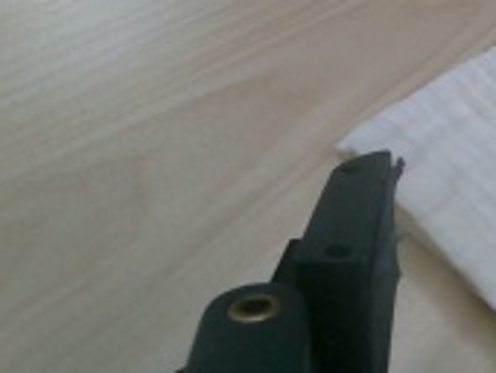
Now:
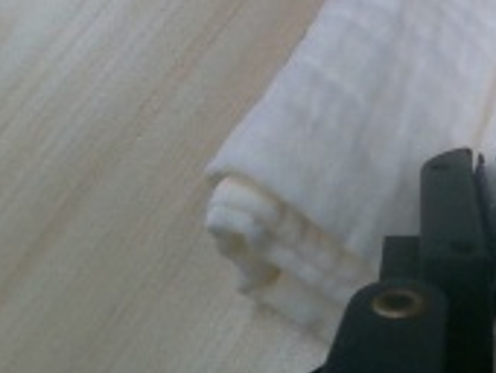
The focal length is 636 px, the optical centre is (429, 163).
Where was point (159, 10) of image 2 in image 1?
[426, 125]
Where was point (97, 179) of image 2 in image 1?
hidden
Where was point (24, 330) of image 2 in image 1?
hidden
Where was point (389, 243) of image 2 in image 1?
on the gripper
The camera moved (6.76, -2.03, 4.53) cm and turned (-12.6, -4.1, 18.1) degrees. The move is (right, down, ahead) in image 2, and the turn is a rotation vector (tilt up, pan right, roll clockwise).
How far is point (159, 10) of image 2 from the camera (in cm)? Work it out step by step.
Match in image 1: (426, 125)
Lens distortion: small
Without the rotation = (426, 125) rotated by (12.6, 4.1, -18.1) degrees = (437, -22)
Shift in x = 437 - 159 = 278 px
Pixels from centre = 437 - 429 = 8 px
Depth = (focal length × move right - pixels from centre × move ahead) / shift = (636 × 6.76 - 8 × 4.53) / 278 = (4299.36 - 36.24) / 278 = 4263.12 / 278 = 15.3 cm
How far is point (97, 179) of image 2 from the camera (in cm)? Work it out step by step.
Match in image 1: hidden, so can't triangulate
Depth by eye ≈ 13.4 cm
